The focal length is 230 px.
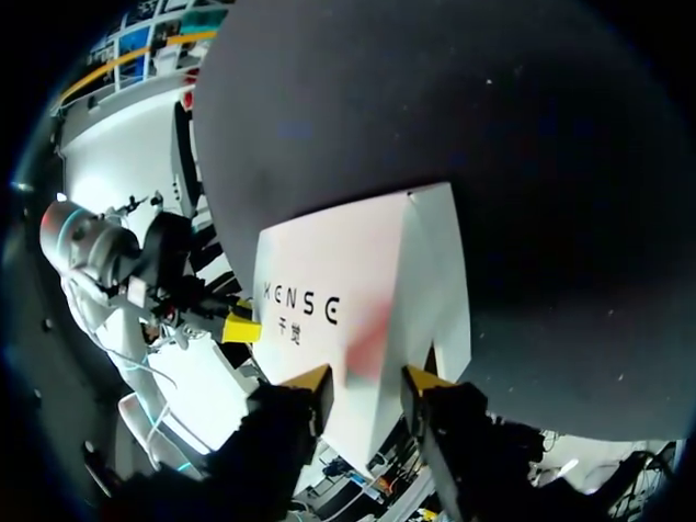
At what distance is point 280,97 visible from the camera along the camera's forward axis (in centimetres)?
19.8

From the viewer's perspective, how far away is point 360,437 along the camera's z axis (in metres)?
0.101

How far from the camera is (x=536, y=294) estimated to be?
0.104 m

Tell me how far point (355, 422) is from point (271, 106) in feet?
1.009

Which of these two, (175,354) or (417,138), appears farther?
(175,354)

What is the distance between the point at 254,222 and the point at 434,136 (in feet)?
1.078

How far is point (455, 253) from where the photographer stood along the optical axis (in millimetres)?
125

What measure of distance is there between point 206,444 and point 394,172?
4287 millimetres

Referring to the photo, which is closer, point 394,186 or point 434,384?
point 434,384

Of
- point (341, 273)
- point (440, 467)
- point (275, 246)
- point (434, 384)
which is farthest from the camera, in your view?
point (275, 246)

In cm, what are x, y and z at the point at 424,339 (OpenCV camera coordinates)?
(3.8, 3.9, 10.6)

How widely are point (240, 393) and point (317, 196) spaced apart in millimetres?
3764

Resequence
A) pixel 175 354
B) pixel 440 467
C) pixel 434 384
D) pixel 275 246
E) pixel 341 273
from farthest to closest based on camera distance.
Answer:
pixel 175 354 → pixel 275 246 → pixel 341 273 → pixel 434 384 → pixel 440 467

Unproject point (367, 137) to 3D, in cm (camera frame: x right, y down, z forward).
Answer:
(1.3, -9.1, 15.1)

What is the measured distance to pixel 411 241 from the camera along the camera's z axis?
0.099m

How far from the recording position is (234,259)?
0.605 metres

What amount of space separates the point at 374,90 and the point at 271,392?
18.4 cm

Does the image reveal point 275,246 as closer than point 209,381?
Yes

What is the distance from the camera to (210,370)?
104.15 inches

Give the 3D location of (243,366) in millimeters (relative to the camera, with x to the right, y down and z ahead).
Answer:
(-1567, 1518, 2882)

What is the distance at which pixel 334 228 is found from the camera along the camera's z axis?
13.1 centimetres

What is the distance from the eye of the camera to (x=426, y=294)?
0.345ft

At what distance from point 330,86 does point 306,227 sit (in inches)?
4.86
